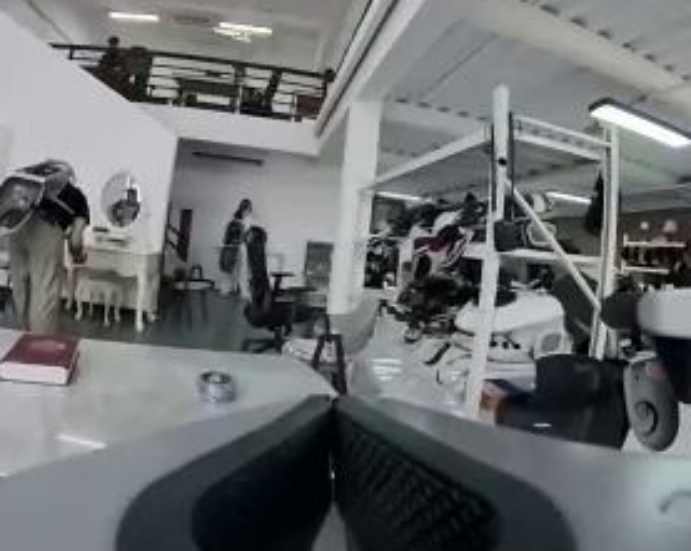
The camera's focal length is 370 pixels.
the tape at (218, 385) camera depth: 0.86 m
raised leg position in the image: can't see any raised leg
